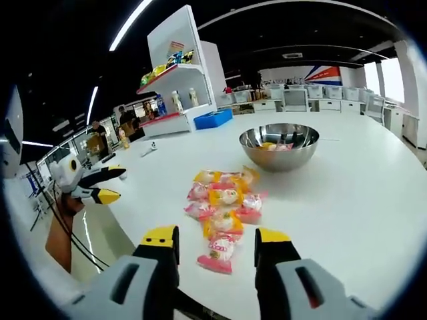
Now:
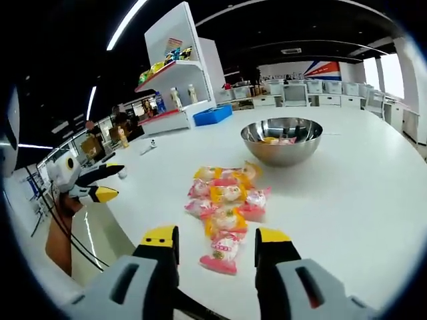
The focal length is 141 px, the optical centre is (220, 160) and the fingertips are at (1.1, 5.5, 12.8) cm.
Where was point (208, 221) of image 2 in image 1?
[206, 222]
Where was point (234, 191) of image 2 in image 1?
[231, 194]
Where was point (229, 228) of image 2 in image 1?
[226, 230]
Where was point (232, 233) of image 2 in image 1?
[228, 235]
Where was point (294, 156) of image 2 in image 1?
[291, 162]
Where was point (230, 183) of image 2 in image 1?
[228, 187]
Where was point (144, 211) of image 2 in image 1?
[144, 212]
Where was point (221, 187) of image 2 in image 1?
[219, 191]
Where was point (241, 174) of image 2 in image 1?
[238, 178]
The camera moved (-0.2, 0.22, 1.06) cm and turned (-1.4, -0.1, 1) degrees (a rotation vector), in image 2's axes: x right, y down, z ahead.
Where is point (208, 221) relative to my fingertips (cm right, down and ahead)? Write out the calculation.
In image 1: (206, 222)
Lens distortion: small
Without the rotation = (206, 222) rotated by (1.4, 0.1, -1) degrees = (207, 218)
Disparity in y = 218 − 221 = -3 px, too small to triangulate
Depth by eye ≈ 21.1 cm
Right of the camera ≈ -1.9 cm
Down from the camera ≈ 9.7 cm
Offset = (right, down, depth) − fingertips = (-1.9, 9.7, 21.1) − (1.1, 5.5, 12.8) = (-3.0, 4.2, 8.3) cm
Would the fingertips close on that exact spot? no
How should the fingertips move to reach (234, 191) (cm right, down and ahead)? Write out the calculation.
In image 1: (231, 194)
Lens distortion: small
Without the rotation = (231, 194) rotated by (1.4, 0.1, -1) degrees = (232, 190)
Disparity in x = 232 − 234 = -2 px, too small to triangulate
Depth by eye ≈ 26.1 cm
Right of the camera = (x − centre x) × depth ÷ focal length = (234 − 220) × 26.1 ÷ 141 = 2.6 cm
Down from the camera = (y − centre y) × depth ÷ focal length = (191 − 160) × 26.1 ÷ 141 = 5.7 cm
Offset = (right, down, depth) − fingertips = (2.6, 5.7, 26.1) − (1.1, 5.5, 12.8) = (1.5, 0.2, 13.3) cm
Would the fingertips close on that exact spot? no
